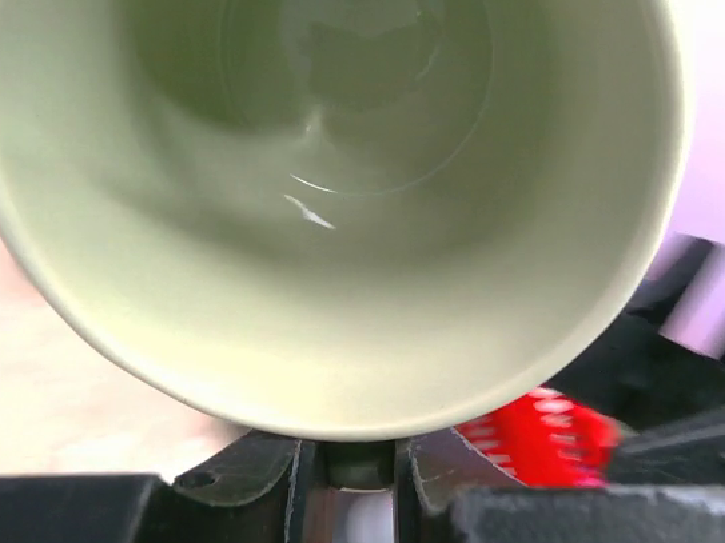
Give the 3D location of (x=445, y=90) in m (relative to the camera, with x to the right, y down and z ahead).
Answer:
(0.022, -0.048, 0.139)

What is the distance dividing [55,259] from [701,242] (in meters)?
0.28

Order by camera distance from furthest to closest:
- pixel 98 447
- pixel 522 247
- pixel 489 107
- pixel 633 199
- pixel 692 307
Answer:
pixel 98 447 > pixel 692 307 > pixel 489 107 > pixel 522 247 > pixel 633 199

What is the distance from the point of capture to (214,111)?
0.416 feet

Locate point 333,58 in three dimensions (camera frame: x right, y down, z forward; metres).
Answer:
(-0.008, -0.056, 0.139)

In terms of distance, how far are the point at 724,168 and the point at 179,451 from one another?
0.75 m

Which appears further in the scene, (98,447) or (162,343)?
(98,447)

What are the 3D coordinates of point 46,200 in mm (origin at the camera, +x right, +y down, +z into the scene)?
(-44, -10, 76)

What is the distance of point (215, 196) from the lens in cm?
11.7

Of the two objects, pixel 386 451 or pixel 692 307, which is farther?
pixel 692 307

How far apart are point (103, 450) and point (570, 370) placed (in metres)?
0.37

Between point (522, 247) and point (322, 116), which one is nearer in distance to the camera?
point (522, 247)

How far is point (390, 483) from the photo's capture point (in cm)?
10.6

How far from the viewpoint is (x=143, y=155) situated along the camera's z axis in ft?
0.32

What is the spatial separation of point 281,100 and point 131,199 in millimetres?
61

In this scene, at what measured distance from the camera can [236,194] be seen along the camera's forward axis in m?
0.12

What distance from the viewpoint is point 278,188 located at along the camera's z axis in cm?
13.9

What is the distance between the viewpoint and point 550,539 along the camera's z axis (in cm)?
3.0

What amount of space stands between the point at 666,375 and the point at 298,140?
209 mm

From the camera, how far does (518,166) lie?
0.11 meters

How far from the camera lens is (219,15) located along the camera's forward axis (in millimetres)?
126

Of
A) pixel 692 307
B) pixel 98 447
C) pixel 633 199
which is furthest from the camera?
pixel 98 447

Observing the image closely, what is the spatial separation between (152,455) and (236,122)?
0.39 m
